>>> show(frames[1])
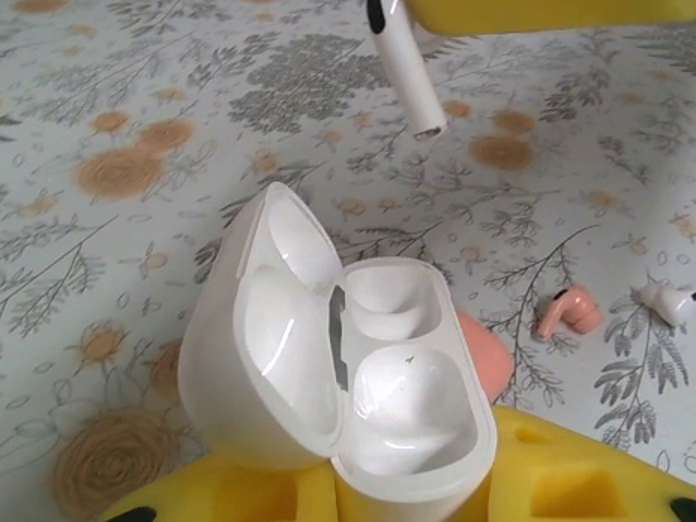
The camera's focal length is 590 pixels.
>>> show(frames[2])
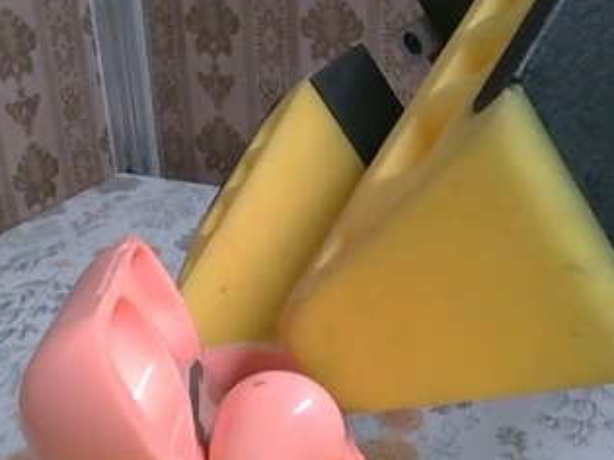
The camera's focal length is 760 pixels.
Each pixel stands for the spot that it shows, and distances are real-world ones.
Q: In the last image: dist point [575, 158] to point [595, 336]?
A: approx 1.8 cm
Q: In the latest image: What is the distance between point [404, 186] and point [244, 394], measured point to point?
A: roughly 3.0 cm
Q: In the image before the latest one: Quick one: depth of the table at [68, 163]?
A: About 33.4 cm from the camera.
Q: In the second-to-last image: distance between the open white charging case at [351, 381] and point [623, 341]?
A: Around 20.6 cm.
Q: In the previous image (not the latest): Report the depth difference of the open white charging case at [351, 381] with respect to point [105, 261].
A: Just about -19.9 cm.
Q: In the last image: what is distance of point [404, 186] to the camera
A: Roughly 8.8 cm.
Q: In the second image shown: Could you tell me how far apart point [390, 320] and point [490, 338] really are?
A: approx 1.1 cm
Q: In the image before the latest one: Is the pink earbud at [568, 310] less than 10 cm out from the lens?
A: No
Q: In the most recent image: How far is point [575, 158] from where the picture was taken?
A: I'd estimate 7.8 cm.
